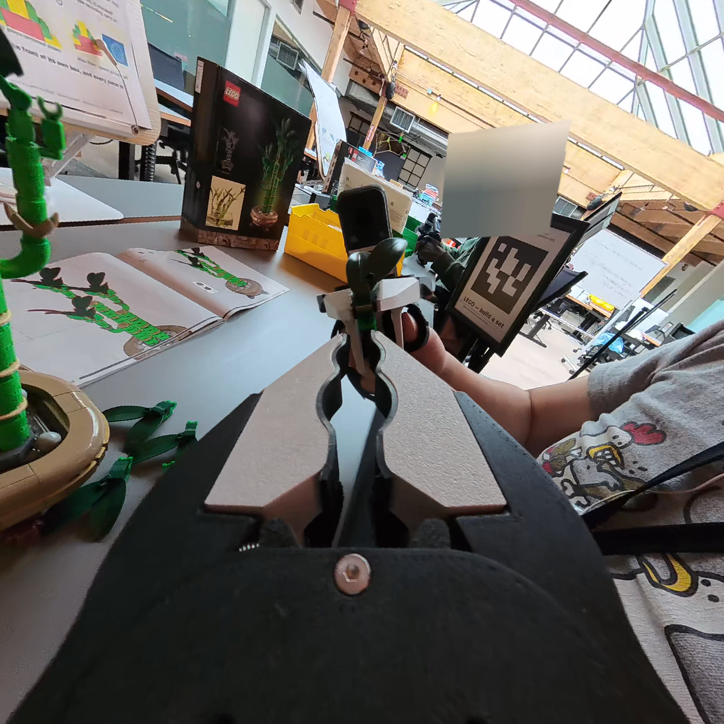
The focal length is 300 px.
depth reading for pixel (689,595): 6.7 inches
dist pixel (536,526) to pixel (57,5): 25.5 inches
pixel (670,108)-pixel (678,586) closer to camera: pixel (678,586)
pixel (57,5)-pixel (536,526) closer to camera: pixel (536,526)
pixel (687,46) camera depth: 173.1 inches
